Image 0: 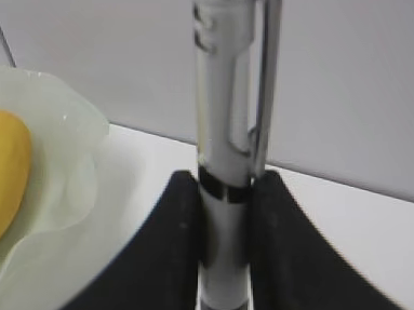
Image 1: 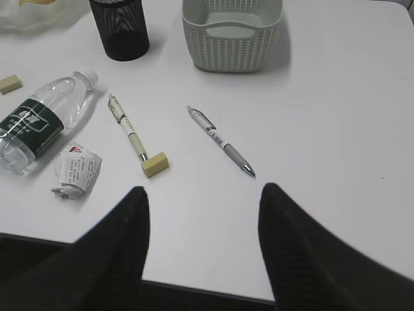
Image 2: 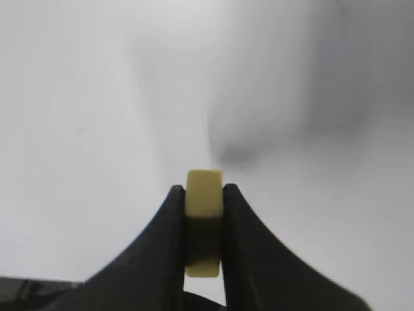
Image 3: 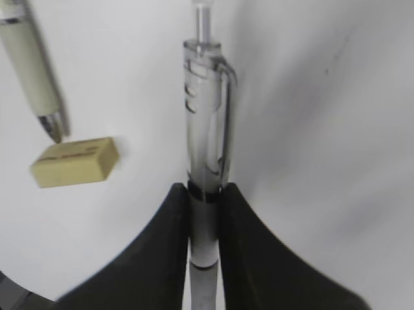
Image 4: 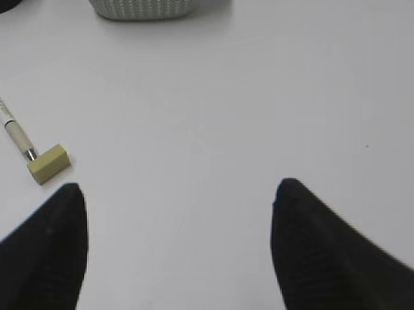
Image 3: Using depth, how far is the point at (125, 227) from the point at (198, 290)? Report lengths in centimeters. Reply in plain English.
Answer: My estimate is 7.1 cm.
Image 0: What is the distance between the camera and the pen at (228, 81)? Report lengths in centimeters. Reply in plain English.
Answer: It's about 9.5 cm away.
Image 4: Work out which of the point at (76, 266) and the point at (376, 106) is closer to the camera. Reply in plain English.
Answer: That would be the point at (76, 266).
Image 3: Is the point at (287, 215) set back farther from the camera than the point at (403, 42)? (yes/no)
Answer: Yes
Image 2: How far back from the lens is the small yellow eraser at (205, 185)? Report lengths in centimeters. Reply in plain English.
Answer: About 10.6 cm from the camera.
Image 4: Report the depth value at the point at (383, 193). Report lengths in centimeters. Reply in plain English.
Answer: Roughly 38.6 cm.
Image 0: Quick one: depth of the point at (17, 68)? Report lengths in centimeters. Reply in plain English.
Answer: Somewhere near 39.4 cm.
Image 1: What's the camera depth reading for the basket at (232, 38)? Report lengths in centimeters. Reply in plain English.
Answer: About 44.0 cm from the camera.
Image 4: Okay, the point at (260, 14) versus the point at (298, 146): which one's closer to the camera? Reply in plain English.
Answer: The nearer one is the point at (298, 146).
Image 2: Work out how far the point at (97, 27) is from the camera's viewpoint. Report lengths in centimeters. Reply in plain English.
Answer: The point at (97, 27) sits about 12.0 cm away.
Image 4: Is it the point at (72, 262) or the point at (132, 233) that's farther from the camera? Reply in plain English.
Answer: Looks like the point at (132, 233).
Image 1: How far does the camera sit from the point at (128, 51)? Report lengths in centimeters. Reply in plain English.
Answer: Roughly 52.0 cm from the viewpoint.
